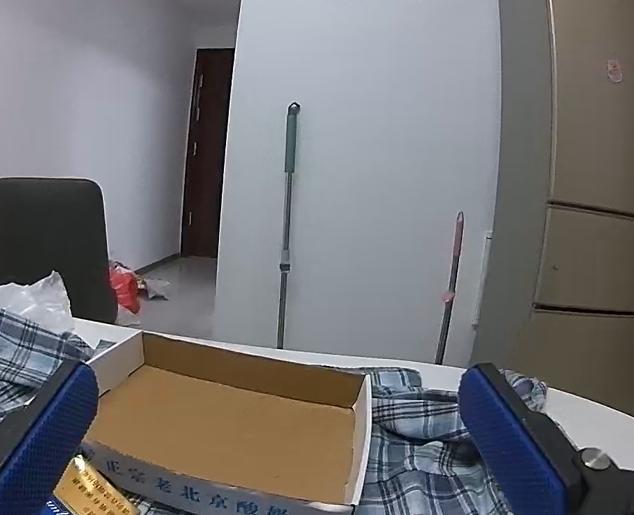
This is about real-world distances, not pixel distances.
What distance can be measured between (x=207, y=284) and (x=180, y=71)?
2.063 meters

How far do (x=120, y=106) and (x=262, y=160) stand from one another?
197.9 centimetres

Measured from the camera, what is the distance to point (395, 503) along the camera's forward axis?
0.272 metres

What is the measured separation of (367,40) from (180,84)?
2959 mm

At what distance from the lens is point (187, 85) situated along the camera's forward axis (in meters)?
3.907

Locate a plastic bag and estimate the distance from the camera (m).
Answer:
(29,298), 0.437 m

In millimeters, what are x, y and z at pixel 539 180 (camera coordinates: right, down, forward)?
(572, -187, 981)

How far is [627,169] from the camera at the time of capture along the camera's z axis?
34.11 inches

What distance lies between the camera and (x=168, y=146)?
3.696 m

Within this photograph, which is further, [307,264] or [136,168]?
[136,168]

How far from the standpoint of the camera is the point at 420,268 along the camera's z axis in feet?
4.796

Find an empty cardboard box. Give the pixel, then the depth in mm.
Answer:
[235, 424], 354 mm

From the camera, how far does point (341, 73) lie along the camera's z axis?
138.2 cm

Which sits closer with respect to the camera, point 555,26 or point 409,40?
point 555,26

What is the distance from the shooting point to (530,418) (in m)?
0.082

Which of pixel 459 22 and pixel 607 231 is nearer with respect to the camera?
pixel 607 231

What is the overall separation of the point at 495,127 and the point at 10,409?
4.940ft

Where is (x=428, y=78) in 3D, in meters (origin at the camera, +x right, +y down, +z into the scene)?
(0.394, -0.608, 1.353)

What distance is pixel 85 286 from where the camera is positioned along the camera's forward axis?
108.9 cm
